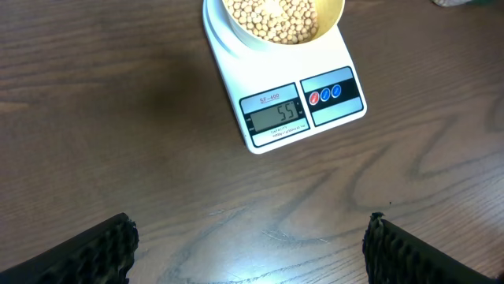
hand-frame displacement to the bowl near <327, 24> (inches; positive means right and up and forward)	(3, 3, 8)
Euclidean distance to the display near <280, 113> from fingertips (inches)	8
the scale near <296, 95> horizontal side vs hand	right
TCP approach offset of the scale (inches)	8
